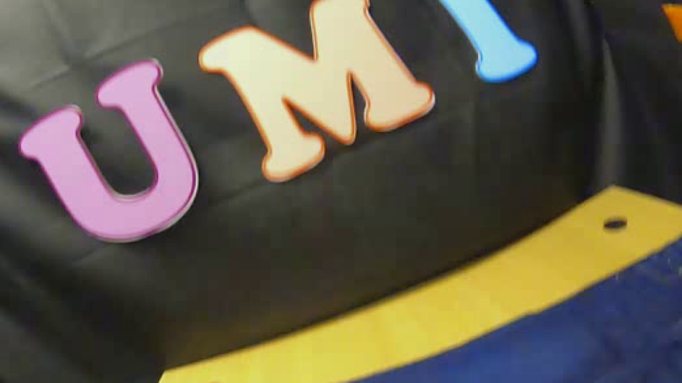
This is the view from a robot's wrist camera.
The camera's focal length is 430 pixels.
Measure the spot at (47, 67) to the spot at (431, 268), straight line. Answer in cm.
89.7 centimeters.
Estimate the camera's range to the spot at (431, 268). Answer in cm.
86.1 centimeters.
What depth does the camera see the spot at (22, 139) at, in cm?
62.5 centimeters.
